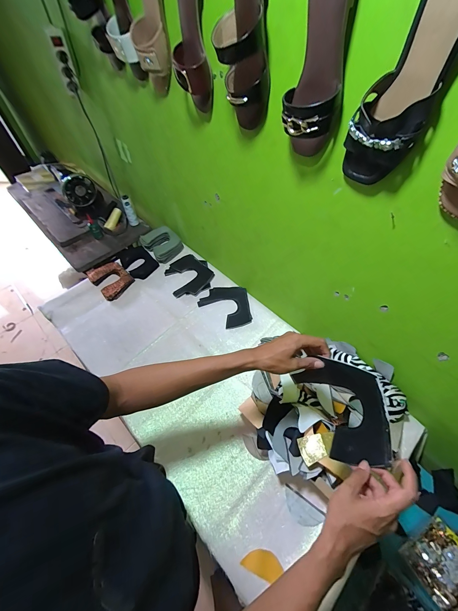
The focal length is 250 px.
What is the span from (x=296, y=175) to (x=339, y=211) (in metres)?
0.123

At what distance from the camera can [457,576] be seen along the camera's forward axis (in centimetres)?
59.1

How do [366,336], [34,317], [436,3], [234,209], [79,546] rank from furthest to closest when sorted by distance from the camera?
1. [34,317]
2. [234,209]
3. [366,336]
4. [436,3]
5. [79,546]

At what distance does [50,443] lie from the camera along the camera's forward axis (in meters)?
0.250

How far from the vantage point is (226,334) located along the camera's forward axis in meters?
0.895

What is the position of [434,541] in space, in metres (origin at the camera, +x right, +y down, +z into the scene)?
(0.516, 0.593, 0.635)

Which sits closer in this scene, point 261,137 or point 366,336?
point 261,137

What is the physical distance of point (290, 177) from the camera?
0.573 metres

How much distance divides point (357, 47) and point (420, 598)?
1098 mm

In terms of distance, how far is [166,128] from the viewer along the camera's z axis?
81.7 cm

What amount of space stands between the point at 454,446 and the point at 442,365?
32.0 cm

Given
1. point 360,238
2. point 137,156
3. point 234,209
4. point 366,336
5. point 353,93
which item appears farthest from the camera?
point 137,156

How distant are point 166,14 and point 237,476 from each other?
1.061 m

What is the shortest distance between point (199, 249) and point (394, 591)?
3.756 feet

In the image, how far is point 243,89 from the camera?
478 mm

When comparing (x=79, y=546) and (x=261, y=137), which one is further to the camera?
(x=261, y=137)

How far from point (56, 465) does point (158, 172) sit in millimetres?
1095

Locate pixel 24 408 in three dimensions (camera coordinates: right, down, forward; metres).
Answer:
(-0.196, 0.099, 0.243)

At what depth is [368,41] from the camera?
0.345m

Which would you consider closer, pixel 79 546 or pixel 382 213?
pixel 79 546

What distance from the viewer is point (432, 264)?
0.443 meters

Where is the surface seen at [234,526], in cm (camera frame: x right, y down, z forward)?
(1.3, 52.8, 60.4)

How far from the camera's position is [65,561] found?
0.188m
